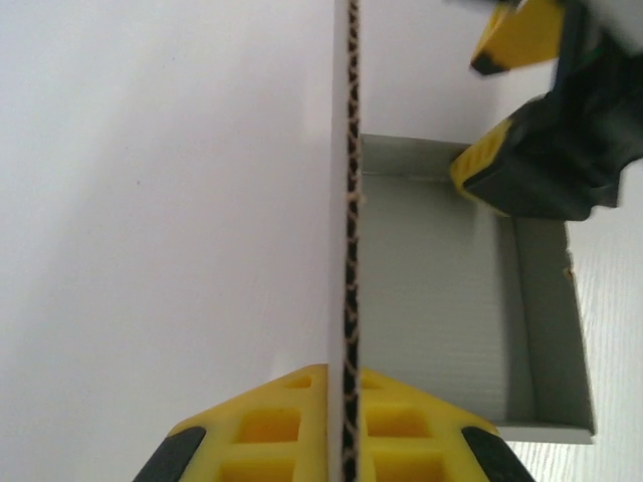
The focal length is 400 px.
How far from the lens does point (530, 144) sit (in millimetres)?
142

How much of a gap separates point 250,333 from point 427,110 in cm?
18.6

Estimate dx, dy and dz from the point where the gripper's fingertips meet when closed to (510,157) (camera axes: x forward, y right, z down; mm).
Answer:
(52, 69, -66)

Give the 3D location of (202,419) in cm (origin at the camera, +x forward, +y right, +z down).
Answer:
(6.7, -2.0, 3.1)

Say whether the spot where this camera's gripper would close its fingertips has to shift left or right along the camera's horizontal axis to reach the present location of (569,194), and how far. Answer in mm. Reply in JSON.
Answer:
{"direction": "right", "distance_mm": 92}

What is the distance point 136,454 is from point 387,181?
21.0 centimetres

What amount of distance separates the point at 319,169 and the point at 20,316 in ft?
0.655

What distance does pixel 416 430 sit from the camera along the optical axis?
0.070 metres

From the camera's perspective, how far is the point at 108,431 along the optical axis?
8.24 inches

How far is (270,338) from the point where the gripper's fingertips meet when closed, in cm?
13.5

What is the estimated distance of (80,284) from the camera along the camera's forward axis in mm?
234

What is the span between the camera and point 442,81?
0.274 metres

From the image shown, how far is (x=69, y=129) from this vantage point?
0.876 ft

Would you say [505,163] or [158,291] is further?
[158,291]

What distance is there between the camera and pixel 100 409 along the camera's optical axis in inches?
8.38

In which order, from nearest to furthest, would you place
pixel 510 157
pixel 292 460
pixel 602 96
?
pixel 292 460, pixel 602 96, pixel 510 157

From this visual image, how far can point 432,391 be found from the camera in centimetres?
21.0

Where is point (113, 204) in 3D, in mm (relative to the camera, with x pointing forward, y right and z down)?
(250, -131, -23)

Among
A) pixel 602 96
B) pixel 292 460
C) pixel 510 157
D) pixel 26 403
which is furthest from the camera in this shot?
pixel 26 403

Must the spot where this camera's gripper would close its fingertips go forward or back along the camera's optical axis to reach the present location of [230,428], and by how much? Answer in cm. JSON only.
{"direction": "back", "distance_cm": 2.9}

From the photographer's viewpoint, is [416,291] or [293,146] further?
[293,146]

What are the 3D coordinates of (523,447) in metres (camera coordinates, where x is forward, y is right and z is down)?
(0.205, 0.108, 0.108)

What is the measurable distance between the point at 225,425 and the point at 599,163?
151 mm

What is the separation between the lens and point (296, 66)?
281 mm

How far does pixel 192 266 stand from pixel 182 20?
193 mm

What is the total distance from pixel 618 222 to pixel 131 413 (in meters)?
0.307
